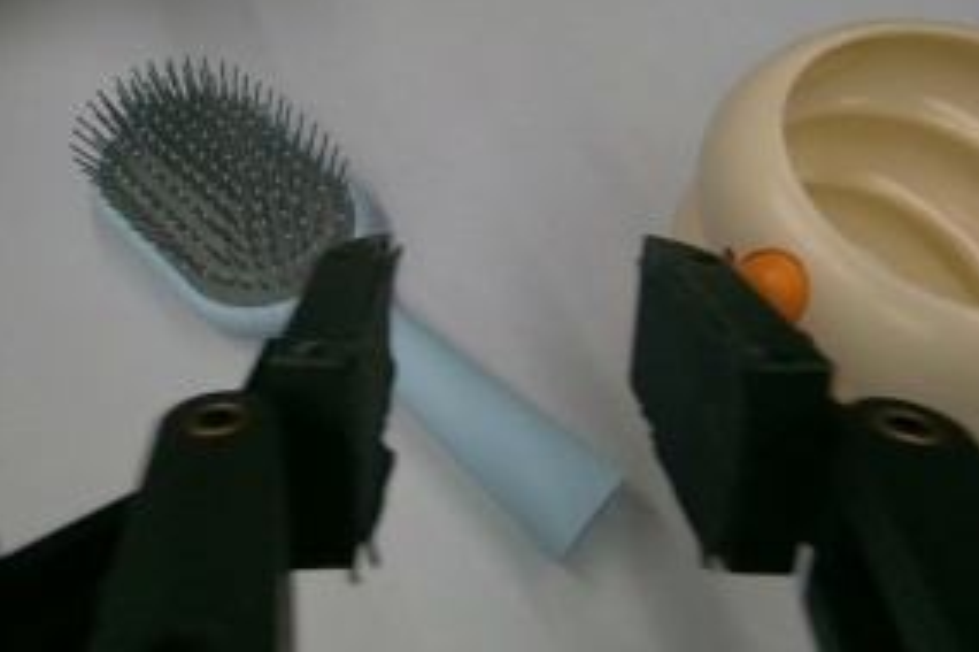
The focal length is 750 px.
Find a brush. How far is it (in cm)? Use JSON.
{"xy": [229, 198], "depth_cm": 24.8}
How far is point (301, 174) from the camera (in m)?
0.257
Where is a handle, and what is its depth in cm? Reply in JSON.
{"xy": [536, 467], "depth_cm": 20.1}
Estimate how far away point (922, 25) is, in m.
0.181
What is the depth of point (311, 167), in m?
0.260
